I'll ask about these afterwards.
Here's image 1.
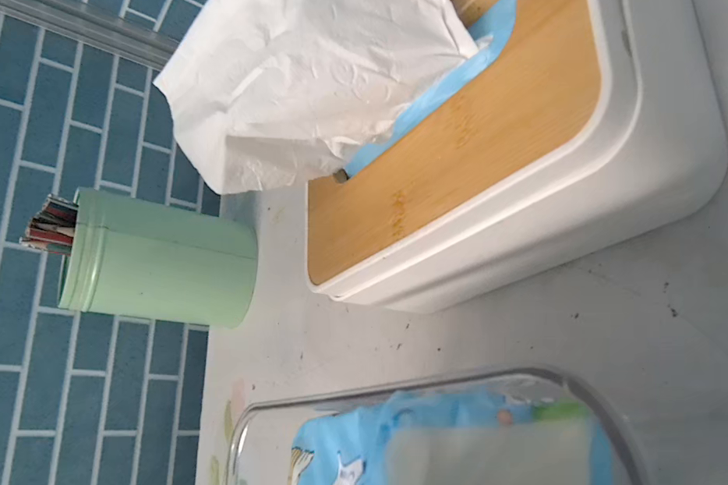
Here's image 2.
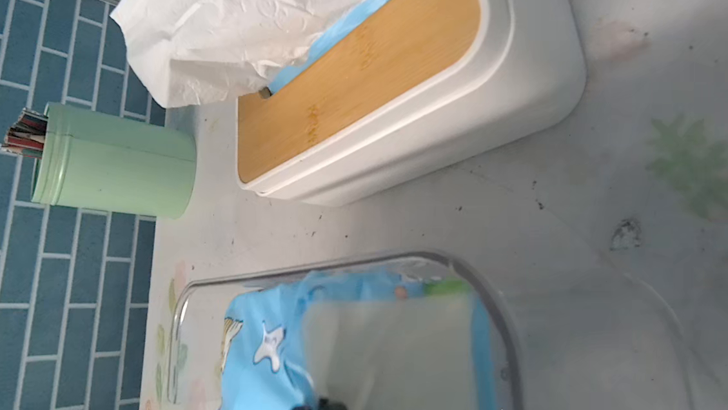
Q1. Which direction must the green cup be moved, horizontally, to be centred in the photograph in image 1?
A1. right

